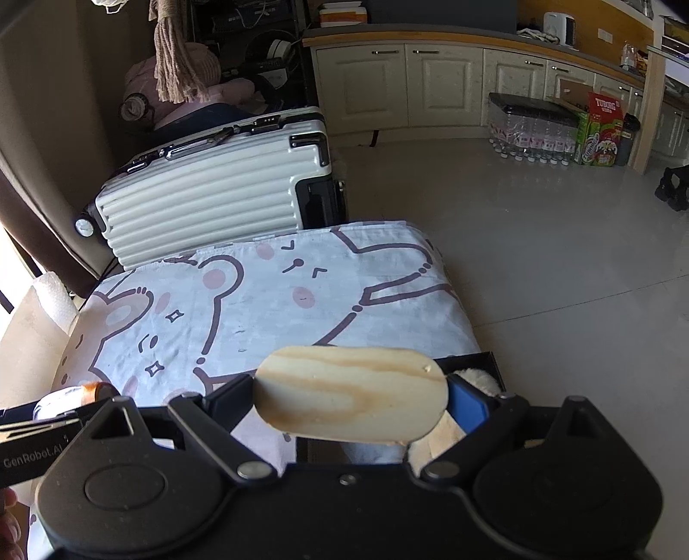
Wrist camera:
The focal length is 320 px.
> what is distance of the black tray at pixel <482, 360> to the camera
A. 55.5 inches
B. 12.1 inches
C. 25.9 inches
B
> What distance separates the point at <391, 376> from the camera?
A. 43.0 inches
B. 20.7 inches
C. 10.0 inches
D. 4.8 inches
D
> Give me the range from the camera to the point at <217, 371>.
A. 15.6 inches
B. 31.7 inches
A
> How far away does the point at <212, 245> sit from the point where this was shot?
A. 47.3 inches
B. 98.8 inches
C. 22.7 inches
C
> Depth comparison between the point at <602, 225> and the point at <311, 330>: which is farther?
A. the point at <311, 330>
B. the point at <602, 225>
B
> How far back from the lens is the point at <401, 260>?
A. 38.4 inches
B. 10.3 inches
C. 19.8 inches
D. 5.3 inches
C
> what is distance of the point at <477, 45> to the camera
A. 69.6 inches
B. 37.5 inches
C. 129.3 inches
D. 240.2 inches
B
